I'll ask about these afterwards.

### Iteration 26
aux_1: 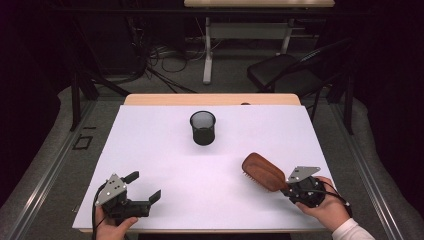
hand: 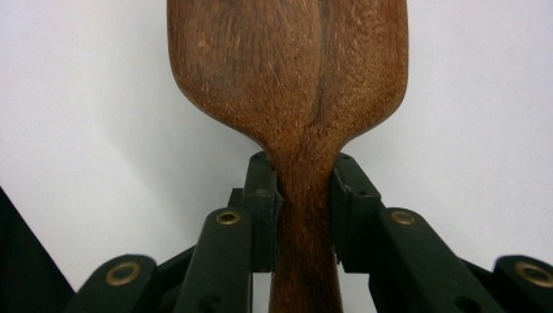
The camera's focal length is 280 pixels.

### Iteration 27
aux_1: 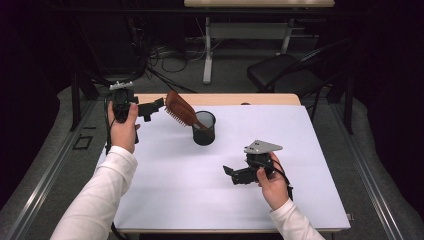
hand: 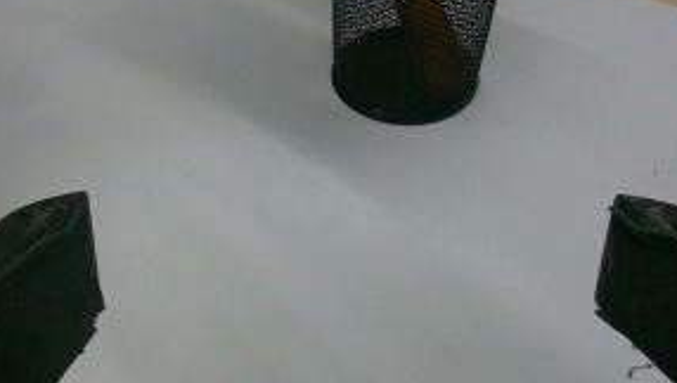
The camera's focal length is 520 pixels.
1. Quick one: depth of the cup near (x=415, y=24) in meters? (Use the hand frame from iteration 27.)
0.231 meters
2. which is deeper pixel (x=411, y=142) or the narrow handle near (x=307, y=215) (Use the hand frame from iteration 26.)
pixel (x=411, y=142)
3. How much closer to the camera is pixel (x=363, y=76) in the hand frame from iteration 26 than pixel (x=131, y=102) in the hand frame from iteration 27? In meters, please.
0.215 meters
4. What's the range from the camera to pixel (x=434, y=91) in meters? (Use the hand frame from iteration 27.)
0.263 meters
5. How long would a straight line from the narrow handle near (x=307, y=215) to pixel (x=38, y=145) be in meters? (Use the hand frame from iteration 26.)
0.139 meters
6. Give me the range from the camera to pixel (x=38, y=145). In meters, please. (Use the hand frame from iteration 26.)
0.138 meters
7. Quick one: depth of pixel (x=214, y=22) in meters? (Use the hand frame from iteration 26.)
0.071 meters
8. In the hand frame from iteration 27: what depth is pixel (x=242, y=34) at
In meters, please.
0.328 meters
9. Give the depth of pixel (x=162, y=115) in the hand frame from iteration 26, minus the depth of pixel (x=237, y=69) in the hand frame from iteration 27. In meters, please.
-0.154 meters
